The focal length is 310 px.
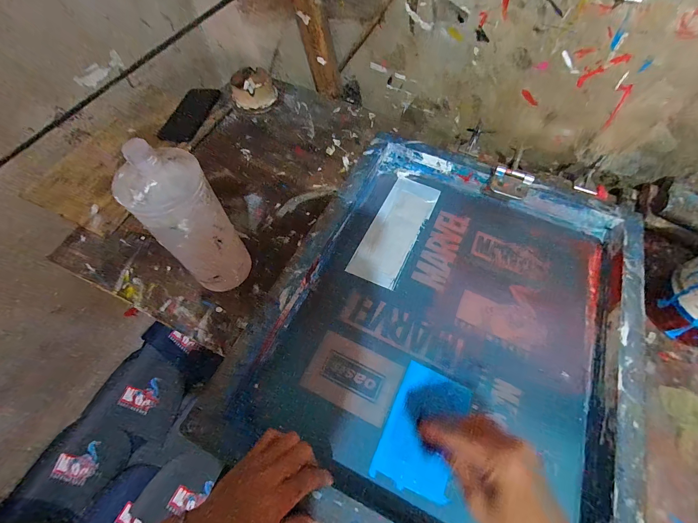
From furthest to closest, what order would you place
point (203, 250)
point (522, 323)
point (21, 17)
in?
point (21, 17), point (522, 323), point (203, 250)

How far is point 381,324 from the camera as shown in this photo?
43.6 centimetres

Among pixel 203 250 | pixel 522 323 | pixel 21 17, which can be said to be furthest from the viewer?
pixel 21 17

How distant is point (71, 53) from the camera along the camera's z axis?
0.59 metres

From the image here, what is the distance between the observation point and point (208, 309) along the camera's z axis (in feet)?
1.49

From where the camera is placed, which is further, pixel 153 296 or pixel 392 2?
pixel 392 2

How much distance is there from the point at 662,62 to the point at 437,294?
456 millimetres

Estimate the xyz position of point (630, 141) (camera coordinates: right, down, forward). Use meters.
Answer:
(0.484, -0.207, 0.534)

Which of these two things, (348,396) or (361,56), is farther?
(361,56)

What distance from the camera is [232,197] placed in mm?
548

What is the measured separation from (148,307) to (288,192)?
286mm

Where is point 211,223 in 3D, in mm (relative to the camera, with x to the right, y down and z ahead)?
(-156, -43, 353)

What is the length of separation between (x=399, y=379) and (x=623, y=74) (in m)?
0.56

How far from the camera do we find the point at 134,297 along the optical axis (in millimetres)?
470

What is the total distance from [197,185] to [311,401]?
0.905ft

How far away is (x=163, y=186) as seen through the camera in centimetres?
29.0

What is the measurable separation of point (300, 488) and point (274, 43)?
2.783ft

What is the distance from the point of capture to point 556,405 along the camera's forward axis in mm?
388

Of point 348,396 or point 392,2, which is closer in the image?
point 348,396

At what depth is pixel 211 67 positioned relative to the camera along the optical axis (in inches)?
32.06

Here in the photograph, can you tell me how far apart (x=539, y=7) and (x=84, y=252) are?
0.82 meters

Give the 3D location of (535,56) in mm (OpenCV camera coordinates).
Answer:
(302, -331, 502)

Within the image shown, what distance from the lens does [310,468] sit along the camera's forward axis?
0.973 feet
